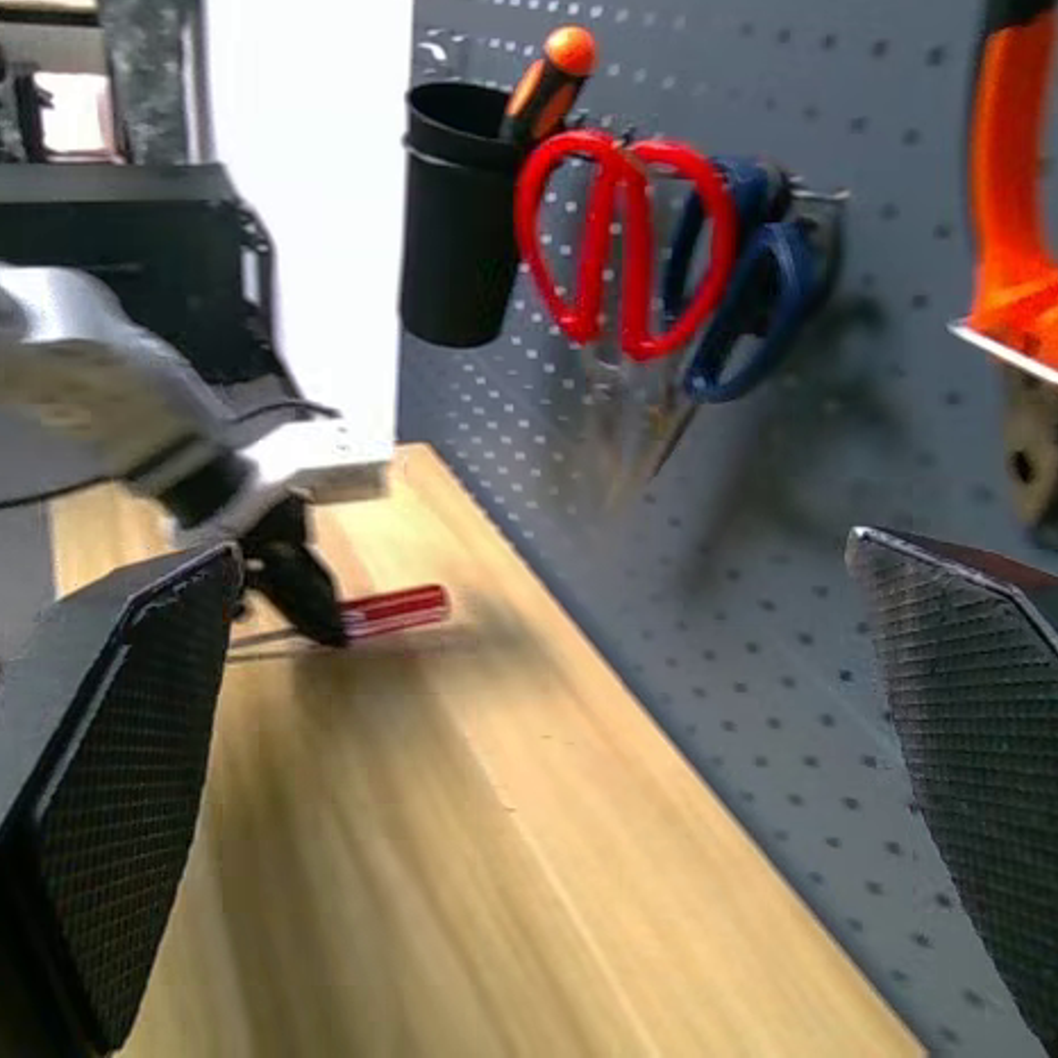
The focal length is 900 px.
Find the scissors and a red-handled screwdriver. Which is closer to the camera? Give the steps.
Scissors: pixel (625, 162), depth ≈ 31.5 cm
Red-handled screwdriver: pixel (550, 87), depth ≈ 38.9 cm
Depths: 31.5 < 38.9
Closer to the camera: scissors
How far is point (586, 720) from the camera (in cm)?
48.4
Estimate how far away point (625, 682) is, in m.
0.549
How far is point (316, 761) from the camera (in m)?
0.451
